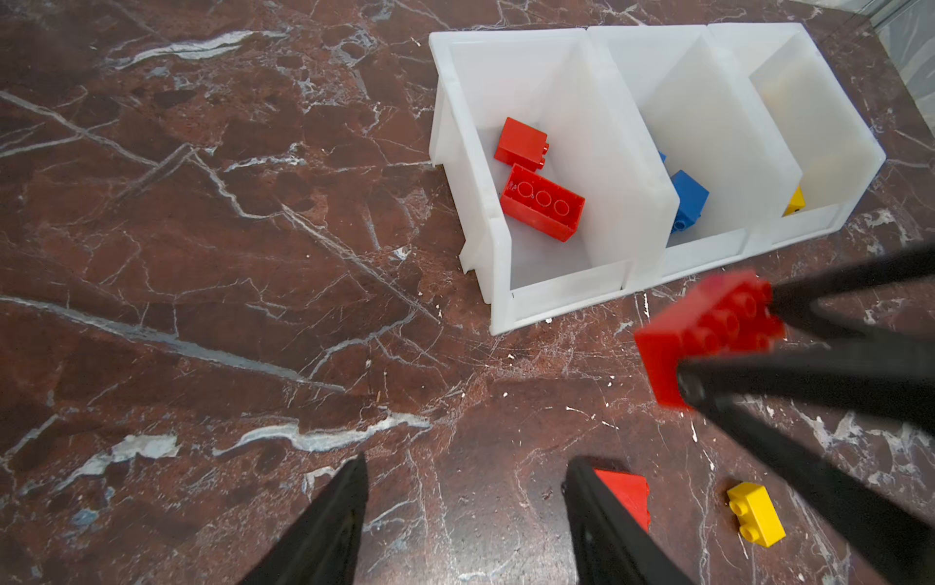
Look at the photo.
Is the blue brick near (693, 193) farther from the left or right edge of the photo?
Answer:
left
Panning which way, right or left, would be sensible if you want the blue brick near (693, 193) centred in the shot?
Answer:
right
Suppose someone pokes the small yellow brick near (751, 504) so it slides left in the picture; does it go away from the centre or toward the centre of the frame?
Answer:
toward the centre
